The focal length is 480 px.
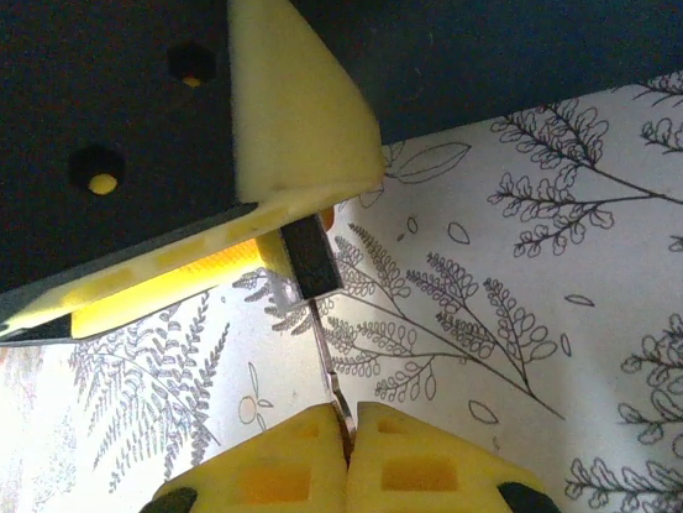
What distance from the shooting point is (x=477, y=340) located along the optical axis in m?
0.096

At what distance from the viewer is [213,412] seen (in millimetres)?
154

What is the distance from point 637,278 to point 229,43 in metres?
0.072

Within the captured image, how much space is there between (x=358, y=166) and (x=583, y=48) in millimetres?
45

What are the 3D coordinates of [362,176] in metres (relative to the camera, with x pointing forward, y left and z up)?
(0.081, -0.004, 0.013)

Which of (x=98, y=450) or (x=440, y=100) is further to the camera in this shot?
(x=98, y=450)

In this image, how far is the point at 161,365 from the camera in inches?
7.36

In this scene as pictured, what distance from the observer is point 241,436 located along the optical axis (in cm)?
14.1

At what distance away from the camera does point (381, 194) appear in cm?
12.5

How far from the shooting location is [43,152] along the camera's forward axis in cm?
5.1

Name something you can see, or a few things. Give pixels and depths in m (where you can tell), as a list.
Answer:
- key (326, 352)
- padlock (309, 257): 0.083 m

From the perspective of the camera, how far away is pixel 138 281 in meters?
0.067

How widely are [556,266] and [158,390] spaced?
153mm

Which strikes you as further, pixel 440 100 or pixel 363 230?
pixel 363 230

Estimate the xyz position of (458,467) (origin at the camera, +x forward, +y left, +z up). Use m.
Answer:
(0.068, -0.017, -0.030)

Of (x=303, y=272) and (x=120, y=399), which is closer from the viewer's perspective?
(x=303, y=272)

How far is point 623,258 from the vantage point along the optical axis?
0.264ft

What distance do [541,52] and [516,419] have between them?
0.066 m
